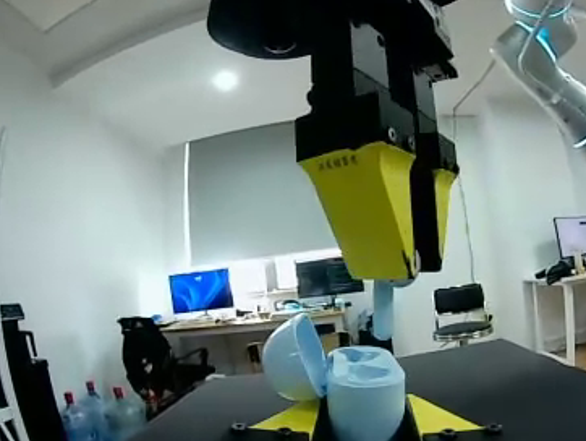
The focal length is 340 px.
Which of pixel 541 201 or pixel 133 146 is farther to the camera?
pixel 133 146

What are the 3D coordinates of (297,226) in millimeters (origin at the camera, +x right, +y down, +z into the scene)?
(33, 46, 2802)

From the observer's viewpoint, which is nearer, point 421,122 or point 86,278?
point 421,122

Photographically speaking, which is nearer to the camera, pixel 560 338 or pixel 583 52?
pixel 583 52

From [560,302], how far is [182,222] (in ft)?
11.10

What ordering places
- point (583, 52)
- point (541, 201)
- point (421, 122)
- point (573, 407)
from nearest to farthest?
point (421, 122)
point (573, 407)
point (583, 52)
point (541, 201)

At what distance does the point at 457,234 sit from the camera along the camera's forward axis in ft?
8.31

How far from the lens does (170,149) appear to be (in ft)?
10.72

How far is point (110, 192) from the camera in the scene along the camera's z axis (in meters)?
2.55

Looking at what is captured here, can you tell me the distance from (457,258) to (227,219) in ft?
6.44

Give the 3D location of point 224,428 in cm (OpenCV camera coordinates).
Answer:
(-10.9, 27.9, 40.3)

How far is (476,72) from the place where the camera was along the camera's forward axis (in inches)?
86.73

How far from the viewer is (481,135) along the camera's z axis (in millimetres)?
2701

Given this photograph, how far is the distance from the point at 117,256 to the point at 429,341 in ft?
8.53

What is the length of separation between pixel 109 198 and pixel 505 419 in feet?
9.42

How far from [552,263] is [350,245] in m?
3.00

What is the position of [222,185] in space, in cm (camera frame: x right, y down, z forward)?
(-63.9, -32.0, 303.3)

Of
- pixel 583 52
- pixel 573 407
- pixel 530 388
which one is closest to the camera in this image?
pixel 573 407

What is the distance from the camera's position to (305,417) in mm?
81

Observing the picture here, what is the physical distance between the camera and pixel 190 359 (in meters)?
2.23

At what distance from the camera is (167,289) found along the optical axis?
3061 millimetres

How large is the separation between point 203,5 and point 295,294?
217.8 centimetres

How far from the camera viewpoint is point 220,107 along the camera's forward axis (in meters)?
2.71
